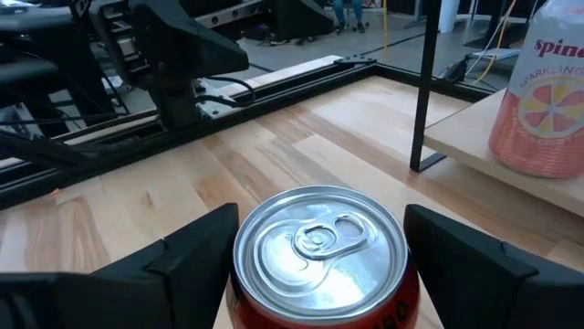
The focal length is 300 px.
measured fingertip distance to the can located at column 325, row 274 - 30 millimeters
